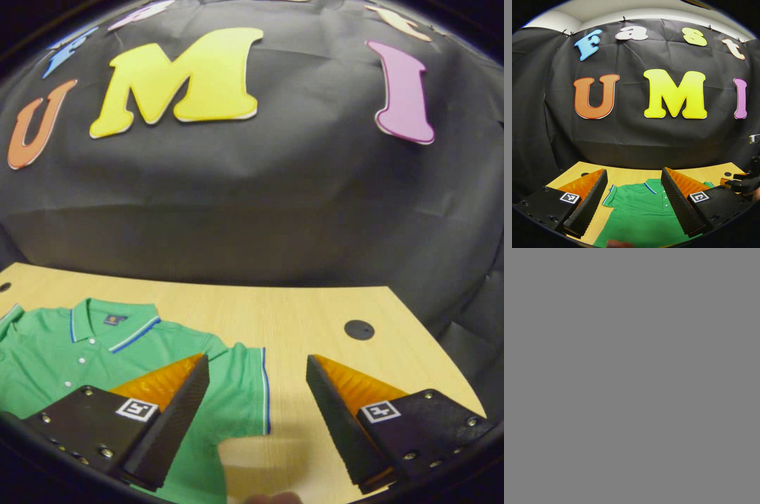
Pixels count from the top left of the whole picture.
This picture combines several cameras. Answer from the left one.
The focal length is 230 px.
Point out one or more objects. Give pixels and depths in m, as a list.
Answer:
- shirt [89,351]: 0.227 m
- table [301,315]: 0.356 m

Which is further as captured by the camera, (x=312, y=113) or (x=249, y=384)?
(x=312, y=113)

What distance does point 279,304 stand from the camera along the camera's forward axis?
386 mm

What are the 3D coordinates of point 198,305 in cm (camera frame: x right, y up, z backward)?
(-9.2, -10.4, -37.2)

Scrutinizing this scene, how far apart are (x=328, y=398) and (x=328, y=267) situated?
0.372m

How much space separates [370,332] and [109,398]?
36.0 centimetres

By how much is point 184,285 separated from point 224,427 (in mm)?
318

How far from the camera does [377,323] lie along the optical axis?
327mm

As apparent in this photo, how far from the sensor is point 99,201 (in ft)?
1.203

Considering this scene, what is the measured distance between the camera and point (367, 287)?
452 mm

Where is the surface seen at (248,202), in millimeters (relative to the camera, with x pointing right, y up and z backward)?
(-6, 95, -373)

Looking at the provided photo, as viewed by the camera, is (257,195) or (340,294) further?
(340,294)

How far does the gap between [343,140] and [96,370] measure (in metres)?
0.545

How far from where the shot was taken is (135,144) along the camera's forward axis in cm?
33.0

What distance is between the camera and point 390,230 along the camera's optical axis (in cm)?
39.1

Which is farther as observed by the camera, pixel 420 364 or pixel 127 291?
pixel 127 291

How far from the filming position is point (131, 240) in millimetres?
404

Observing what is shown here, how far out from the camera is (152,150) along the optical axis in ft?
1.100
